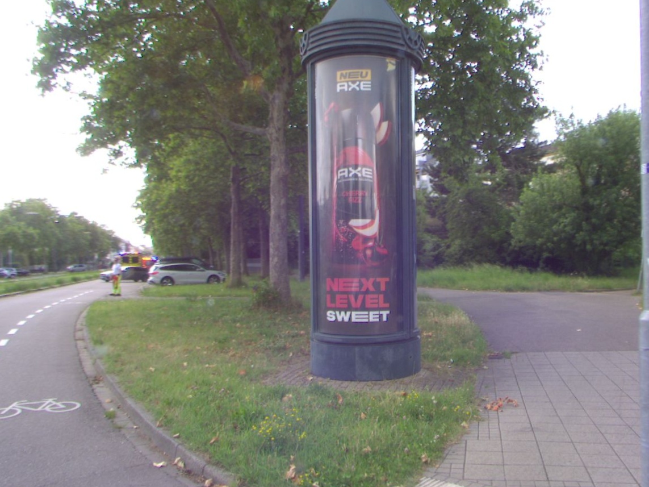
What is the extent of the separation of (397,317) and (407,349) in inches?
16.9

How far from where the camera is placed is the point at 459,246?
3496 cm

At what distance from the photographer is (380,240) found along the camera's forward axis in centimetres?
705

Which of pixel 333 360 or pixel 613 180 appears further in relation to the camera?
pixel 613 180

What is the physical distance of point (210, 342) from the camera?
9.72m

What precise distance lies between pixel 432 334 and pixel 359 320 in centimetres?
425

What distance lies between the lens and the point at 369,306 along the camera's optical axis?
23.1 ft

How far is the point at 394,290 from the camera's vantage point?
7.08 metres

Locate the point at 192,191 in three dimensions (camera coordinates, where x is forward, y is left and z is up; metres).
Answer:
(35.50, 8.02, 3.07)

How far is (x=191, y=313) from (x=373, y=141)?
330 inches

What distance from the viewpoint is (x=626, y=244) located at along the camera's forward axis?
2871 cm

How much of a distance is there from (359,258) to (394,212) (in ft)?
2.35

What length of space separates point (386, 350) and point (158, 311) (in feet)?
32.8

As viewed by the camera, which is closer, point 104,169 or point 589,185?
point 104,169

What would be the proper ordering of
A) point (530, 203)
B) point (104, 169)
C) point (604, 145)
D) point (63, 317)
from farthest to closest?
point (530, 203)
point (604, 145)
point (104, 169)
point (63, 317)

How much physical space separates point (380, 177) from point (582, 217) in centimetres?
2288

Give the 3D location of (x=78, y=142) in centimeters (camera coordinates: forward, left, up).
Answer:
(2048, 844, 334)

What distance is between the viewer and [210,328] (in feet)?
38.0

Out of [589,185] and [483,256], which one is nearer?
[589,185]

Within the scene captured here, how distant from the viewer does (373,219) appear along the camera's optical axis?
7.02m

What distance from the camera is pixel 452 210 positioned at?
35218 millimetres

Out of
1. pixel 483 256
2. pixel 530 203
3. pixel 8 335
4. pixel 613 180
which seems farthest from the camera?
pixel 483 256

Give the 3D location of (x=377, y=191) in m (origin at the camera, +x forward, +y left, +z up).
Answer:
(7.06, -0.68, 0.63)
